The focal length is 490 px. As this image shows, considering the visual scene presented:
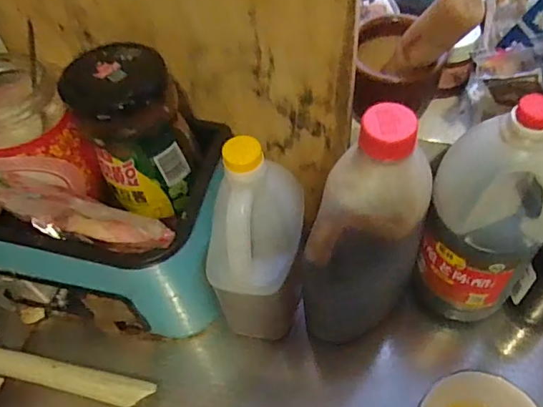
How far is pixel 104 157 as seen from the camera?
0.437 m

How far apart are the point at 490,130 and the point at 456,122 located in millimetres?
157

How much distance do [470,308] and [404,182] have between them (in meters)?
0.221

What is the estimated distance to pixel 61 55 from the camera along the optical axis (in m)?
0.518

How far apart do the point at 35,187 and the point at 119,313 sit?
0.623 feet

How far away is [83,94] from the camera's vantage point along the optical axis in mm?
402

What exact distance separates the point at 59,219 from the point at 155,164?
0.317ft

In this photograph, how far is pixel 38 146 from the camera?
0.417m

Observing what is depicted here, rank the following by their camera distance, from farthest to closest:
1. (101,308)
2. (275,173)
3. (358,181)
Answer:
(101,308) > (275,173) > (358,181)

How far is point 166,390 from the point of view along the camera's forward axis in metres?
0.577

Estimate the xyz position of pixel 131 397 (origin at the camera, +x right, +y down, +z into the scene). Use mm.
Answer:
(-146, 205, 520)

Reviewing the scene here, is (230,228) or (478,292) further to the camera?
(478,292)

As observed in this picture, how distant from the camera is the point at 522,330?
56.1 cm

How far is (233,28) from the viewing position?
443mm

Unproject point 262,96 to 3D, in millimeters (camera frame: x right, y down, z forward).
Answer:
(-7, -106, 489)

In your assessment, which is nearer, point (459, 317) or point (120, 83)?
point (120, 83)

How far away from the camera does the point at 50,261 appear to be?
50.9 centimetres

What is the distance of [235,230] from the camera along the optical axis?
43.3 centimetres

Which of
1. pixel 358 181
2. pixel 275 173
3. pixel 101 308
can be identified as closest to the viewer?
pixel 358 181

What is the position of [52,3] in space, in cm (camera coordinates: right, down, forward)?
(-20.0, -18.3, 48.0)

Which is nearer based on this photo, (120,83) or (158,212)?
(120,83)

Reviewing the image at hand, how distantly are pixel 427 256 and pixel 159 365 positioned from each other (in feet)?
1.118

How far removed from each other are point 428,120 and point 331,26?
0.198 metres
